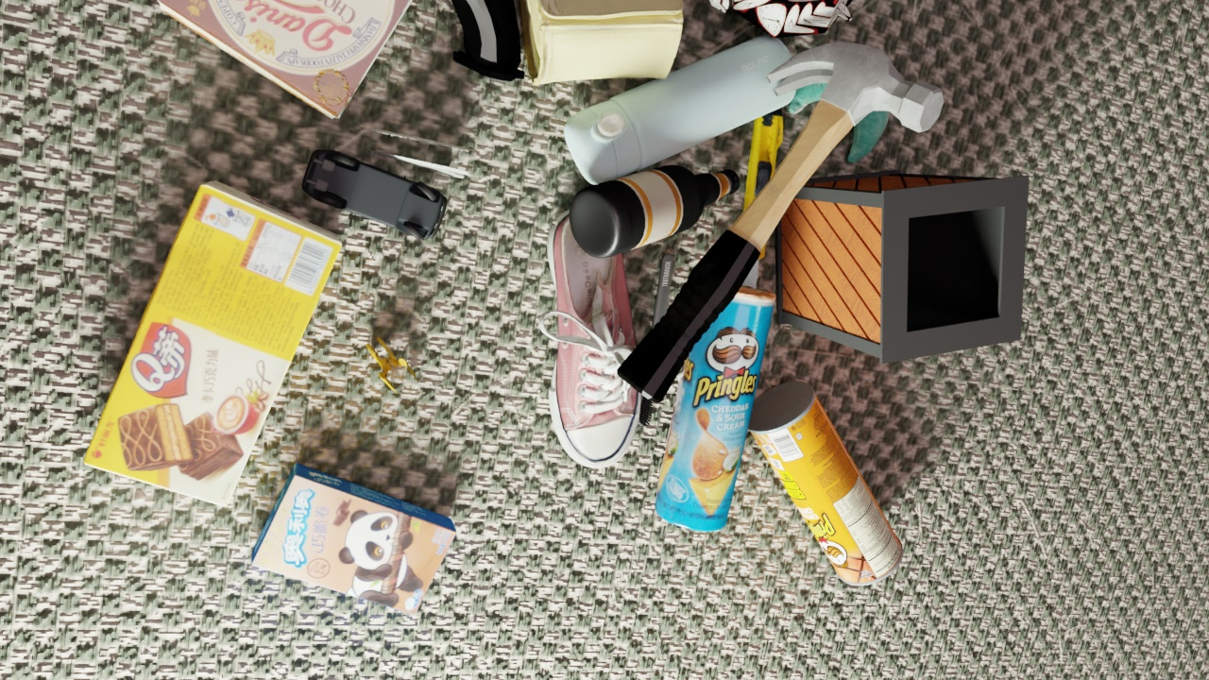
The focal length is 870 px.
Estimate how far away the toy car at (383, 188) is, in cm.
70.3
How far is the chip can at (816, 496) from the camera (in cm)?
88.0
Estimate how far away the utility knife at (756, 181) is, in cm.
82.4
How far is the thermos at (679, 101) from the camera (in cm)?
74.7
